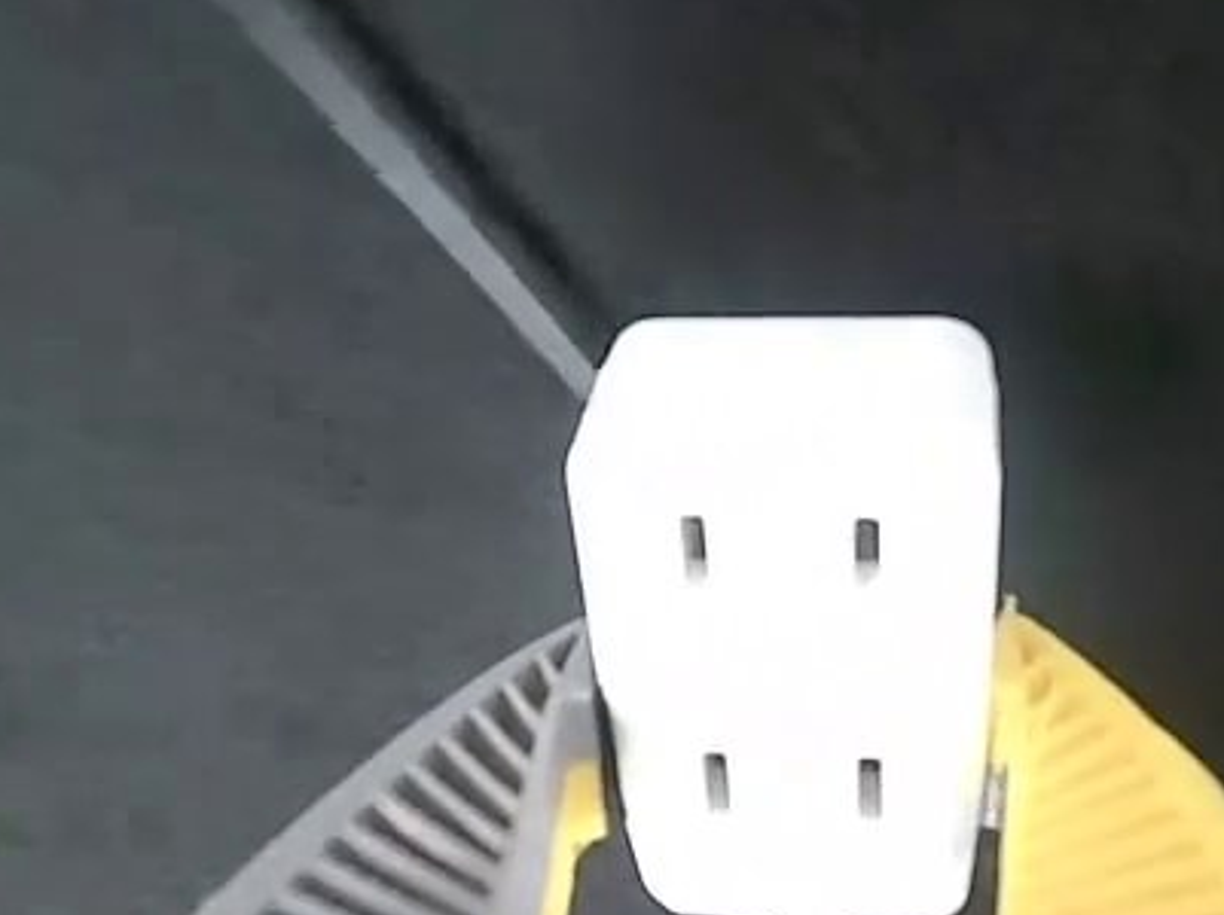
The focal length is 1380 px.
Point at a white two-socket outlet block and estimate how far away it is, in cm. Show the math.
Position in the image: (779, 480)
Edges: (590, 625), (990, 625)
Size in the image = 990 − 590 = 400 px
Real size ≈ 3.2 cm
Depth = focal length × real size ÷ size in the image = 1380 × 3.2 ÷ 400 = 11.0 cm
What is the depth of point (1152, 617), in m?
0.158
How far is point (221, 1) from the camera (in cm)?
12.9
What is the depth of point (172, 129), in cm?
13.4
